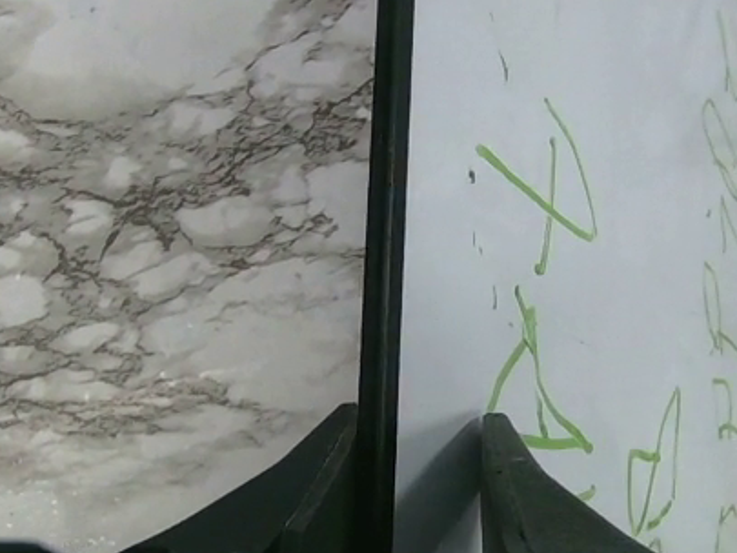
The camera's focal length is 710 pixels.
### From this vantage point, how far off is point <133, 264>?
Approx. 31.9cm.

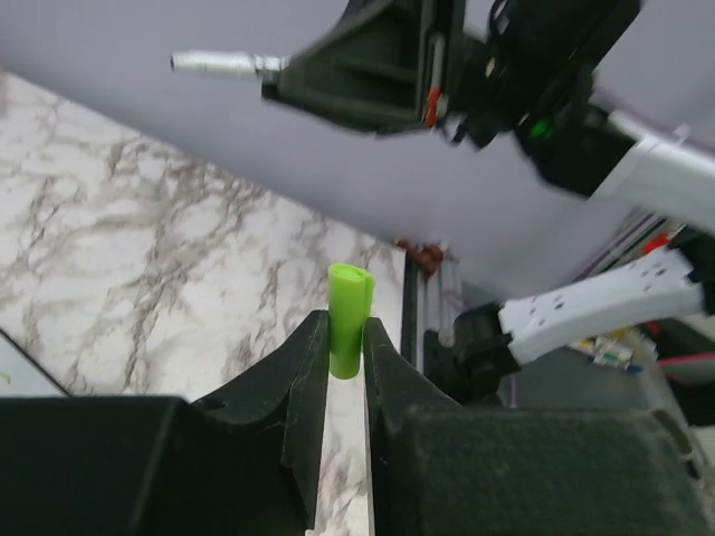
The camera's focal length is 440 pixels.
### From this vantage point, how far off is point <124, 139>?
Approx. 67.4cm.

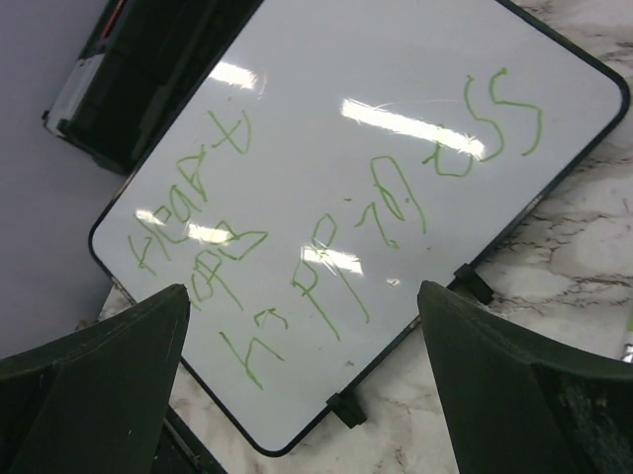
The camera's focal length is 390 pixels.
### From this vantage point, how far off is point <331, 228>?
Approx. 33.3cm.

